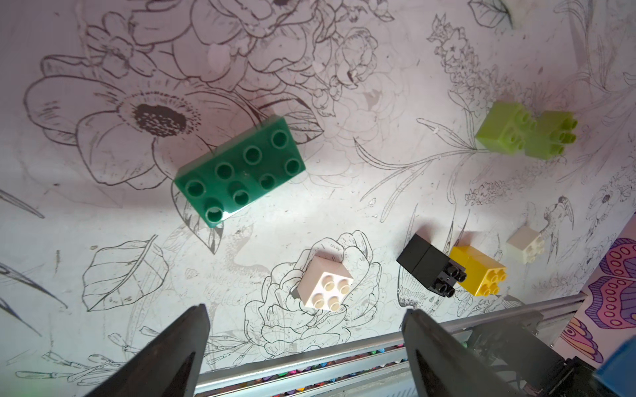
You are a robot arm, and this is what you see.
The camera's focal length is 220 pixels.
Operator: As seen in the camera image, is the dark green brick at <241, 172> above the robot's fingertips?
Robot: Yes
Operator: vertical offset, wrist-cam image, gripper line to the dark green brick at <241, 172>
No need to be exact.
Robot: Up: 5 centimetres
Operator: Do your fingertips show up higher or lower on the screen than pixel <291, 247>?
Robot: Lower
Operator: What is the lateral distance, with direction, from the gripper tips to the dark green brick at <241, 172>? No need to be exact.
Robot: Left: 4 centimetres
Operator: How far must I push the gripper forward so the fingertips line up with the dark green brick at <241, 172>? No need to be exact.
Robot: 5 centimetres
